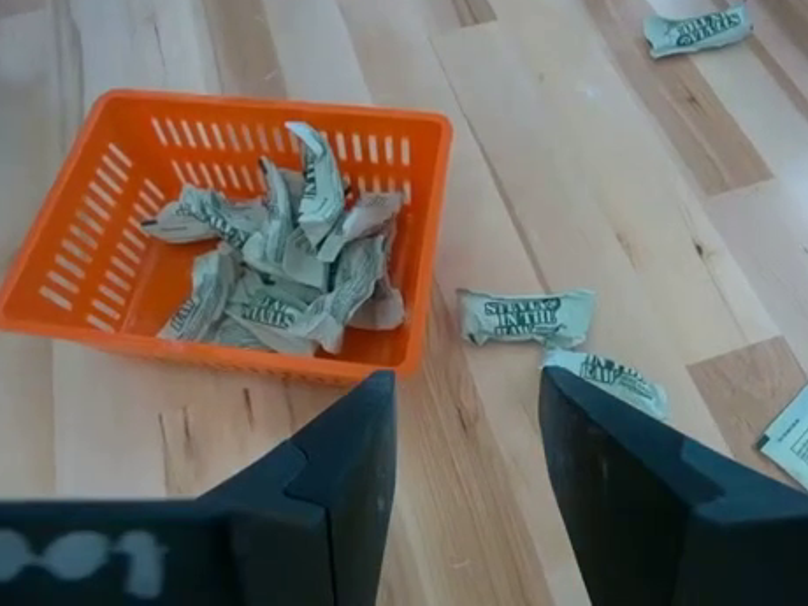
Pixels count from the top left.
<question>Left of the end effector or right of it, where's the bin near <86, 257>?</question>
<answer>left</answer>
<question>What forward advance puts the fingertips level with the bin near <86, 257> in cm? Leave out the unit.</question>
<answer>12.9</answer>
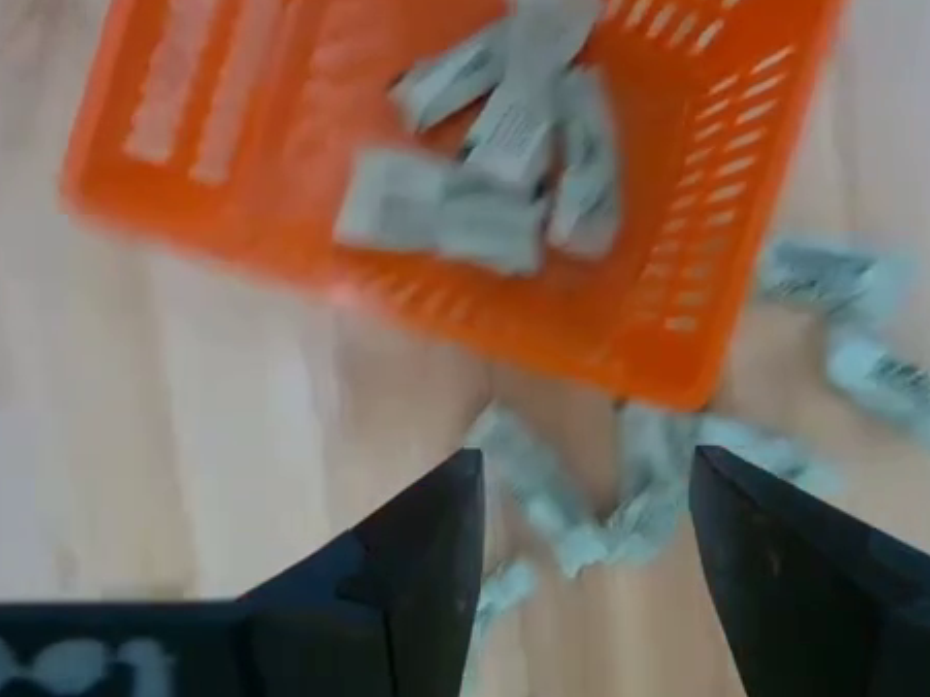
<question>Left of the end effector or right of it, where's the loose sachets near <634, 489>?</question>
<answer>right</answer>
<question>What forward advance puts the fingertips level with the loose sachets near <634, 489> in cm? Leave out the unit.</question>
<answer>8.6</answer>
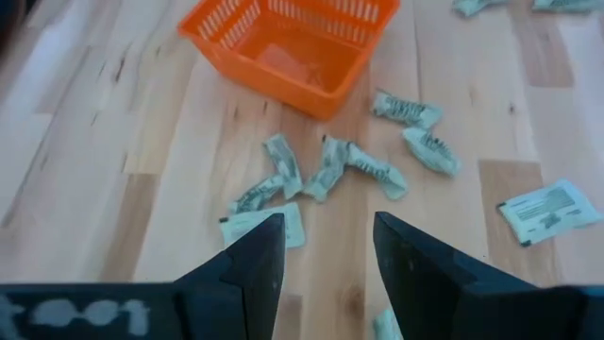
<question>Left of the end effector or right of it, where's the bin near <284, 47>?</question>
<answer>left</answer>
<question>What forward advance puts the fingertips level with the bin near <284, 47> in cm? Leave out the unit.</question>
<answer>23.4</answer>
